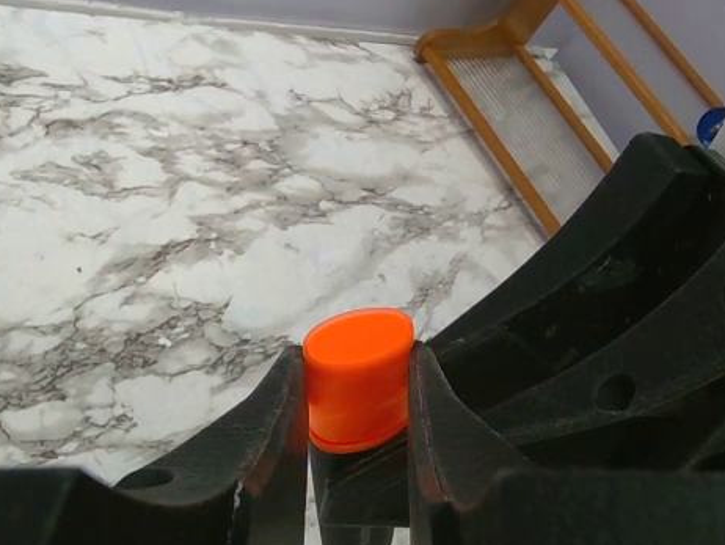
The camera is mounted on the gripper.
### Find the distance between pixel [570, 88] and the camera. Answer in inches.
The distance between the lens and pixel [570, 88] is 33 in.

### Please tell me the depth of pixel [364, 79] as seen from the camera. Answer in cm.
Along the camera's viewing axis, pixel [364, 79] is 65 cm out.

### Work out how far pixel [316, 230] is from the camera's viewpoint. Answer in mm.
From where the picture was taken, pixel [316, 230] is about 509 mm away.

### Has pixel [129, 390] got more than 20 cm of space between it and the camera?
Yes

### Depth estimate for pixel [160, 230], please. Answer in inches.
Pixel [160, 230] lies at roughly 18 in from the camera.

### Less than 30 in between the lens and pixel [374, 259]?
Yes

